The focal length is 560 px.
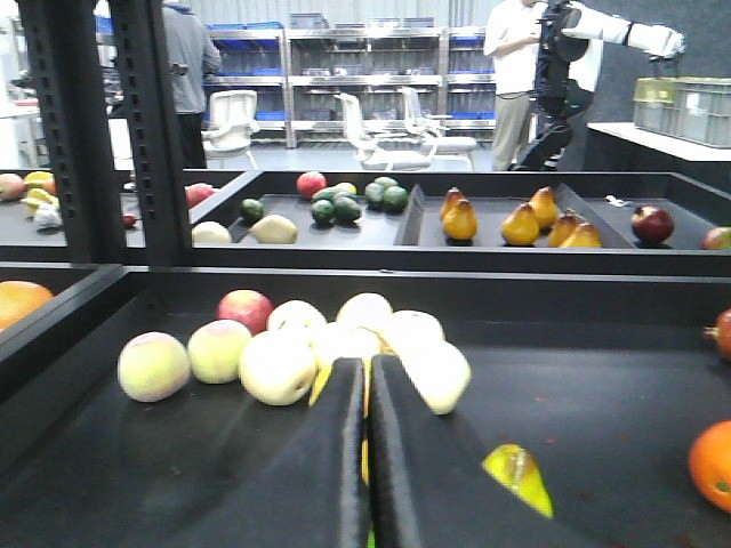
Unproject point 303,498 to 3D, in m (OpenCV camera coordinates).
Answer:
(-0.007, 0.029, 0.068)

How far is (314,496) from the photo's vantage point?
0.224ft

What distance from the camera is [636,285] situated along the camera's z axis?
0.818m

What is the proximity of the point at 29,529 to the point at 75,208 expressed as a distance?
54.2cm

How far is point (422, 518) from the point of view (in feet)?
0.207

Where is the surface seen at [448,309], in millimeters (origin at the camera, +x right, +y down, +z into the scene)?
(130, 80, 853)

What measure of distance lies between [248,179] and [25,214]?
1.906 ft

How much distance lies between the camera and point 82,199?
89.4 cm

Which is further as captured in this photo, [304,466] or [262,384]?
[262,384]

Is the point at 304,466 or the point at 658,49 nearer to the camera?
the point at 304,466

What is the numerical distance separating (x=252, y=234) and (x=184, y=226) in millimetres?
208

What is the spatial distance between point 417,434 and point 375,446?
0.018 meters

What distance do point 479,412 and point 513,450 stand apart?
0.197m

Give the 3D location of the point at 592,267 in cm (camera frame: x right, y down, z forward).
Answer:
(37.5, 1.7, 92.6)

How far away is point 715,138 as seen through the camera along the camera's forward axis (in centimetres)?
204.3

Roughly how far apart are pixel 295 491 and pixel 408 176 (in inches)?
61.80

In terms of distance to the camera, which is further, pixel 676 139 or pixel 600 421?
pixel 676 139

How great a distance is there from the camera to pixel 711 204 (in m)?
1.325

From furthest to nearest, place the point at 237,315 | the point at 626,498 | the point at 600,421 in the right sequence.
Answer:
1. the point at 237,315
2. the point at 600,421
3. the point at 626,498

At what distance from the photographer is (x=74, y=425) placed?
24.39 inches

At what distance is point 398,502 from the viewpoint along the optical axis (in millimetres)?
69

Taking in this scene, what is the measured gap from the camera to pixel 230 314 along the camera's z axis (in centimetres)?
74.7

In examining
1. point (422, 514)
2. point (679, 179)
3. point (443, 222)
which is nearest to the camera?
point (422, 514)
